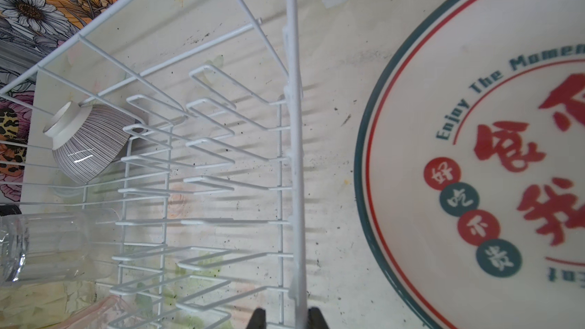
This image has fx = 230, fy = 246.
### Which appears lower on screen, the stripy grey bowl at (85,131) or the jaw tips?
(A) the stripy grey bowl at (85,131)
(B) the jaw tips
(B)

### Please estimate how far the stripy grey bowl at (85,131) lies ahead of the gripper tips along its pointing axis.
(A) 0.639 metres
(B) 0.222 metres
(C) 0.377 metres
(B)

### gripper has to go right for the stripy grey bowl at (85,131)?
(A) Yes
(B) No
(B)

